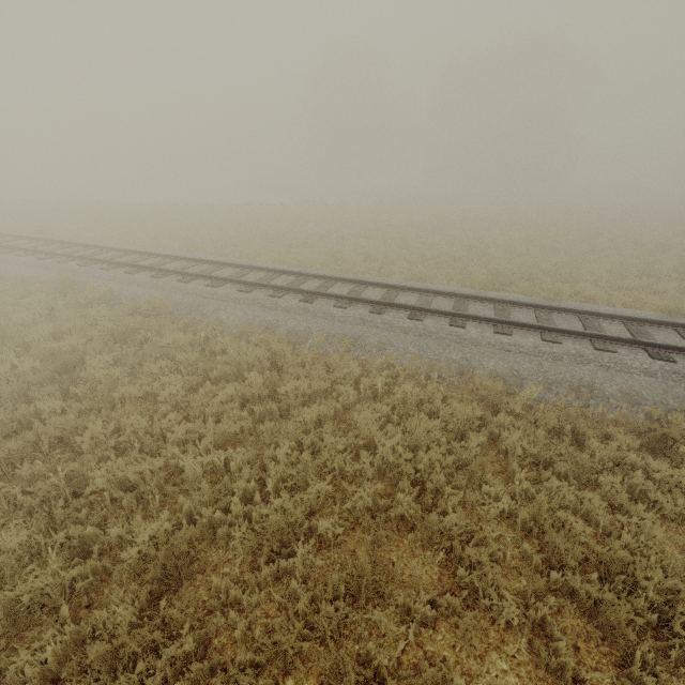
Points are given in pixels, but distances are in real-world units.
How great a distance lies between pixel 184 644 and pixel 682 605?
491 centimetres

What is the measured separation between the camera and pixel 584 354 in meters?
7.68

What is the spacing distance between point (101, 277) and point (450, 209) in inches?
1121

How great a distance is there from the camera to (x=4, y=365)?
7461 millimetres

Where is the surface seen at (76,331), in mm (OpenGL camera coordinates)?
(-6668, 282, -8586)

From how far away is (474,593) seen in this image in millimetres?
3996

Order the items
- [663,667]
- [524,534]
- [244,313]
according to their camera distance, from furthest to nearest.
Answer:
[244,313]
[524,534]
[663,667]

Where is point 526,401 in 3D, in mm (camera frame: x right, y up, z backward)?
(3636, -1177, -6785)

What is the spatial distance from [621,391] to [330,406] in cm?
577

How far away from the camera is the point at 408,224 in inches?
895

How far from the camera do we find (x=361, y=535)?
4.64 metres

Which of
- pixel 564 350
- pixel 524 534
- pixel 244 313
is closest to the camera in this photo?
pixel 524 534

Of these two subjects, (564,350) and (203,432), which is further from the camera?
(564,350)

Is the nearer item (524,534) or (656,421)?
(524,534)

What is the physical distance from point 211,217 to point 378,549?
25840 millimetres

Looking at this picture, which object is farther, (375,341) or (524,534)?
(375,341)

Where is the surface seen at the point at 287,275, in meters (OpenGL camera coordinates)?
(-1.97, 2.39, -12.23)
